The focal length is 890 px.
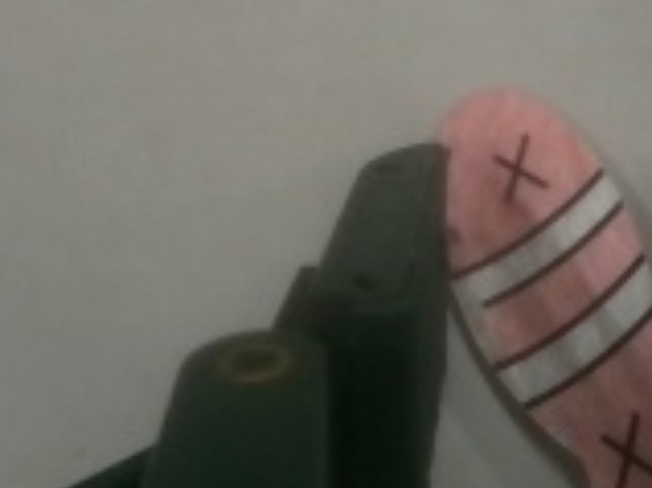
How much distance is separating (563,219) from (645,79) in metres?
0.039

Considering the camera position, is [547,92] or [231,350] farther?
[547,92]

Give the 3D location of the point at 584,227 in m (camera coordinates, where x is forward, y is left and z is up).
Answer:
(0.088, -0.026, 0.002)

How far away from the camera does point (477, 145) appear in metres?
0.094

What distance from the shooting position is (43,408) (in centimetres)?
11.9

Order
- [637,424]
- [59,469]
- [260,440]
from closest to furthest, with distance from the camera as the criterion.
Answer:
[260,440] → [637,424] → [59,469]

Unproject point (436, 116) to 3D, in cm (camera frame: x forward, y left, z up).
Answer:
(11.9, -1.5, 1.7)

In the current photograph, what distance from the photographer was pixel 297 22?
12.7 cm

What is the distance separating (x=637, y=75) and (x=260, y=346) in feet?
0.234

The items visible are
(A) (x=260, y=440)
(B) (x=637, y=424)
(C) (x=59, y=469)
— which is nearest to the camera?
(A) (x=260, y=440)

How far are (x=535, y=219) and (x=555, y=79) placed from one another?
0.121ft

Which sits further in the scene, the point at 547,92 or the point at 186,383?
the point at 547,92

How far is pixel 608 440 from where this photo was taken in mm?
95

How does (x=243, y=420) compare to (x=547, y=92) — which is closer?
(x=243, y=420)

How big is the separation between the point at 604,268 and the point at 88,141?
0.073 m

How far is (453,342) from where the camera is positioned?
110mm

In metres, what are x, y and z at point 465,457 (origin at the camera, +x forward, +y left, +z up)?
(0.110, -0.017, -0.026)

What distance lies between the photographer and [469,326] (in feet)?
0.337

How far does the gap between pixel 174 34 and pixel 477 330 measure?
0.203 ft

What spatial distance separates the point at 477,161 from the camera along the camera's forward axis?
0.093 metres

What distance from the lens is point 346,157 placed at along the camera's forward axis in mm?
120

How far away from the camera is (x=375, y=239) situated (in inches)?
3.08
